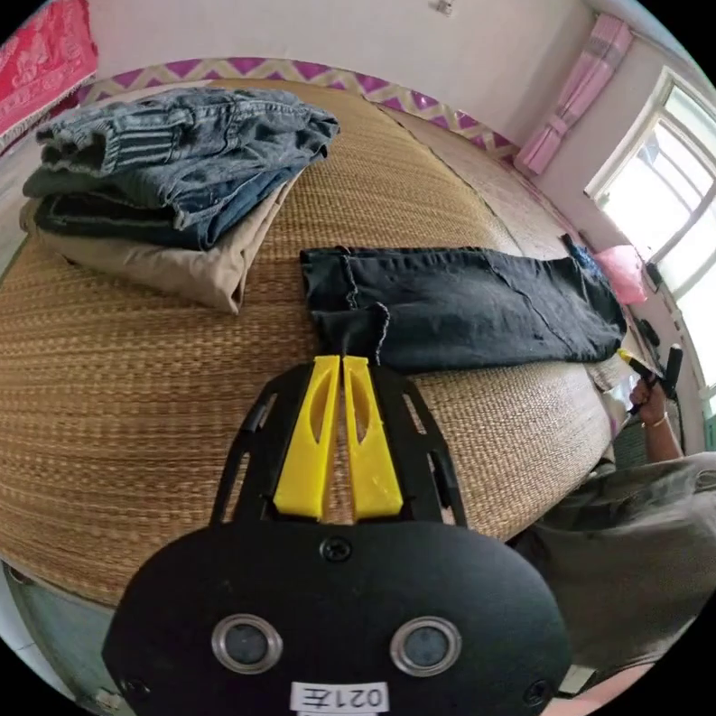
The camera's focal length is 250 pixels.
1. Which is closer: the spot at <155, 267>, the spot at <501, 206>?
It looks like the spot at <155, 267> is nearer.
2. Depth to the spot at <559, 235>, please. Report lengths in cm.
Approximately 83.6 centimeters.
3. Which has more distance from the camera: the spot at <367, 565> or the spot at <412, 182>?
the spot at <412, 182>
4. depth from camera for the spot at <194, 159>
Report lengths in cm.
Close to 13.1 centimeters.
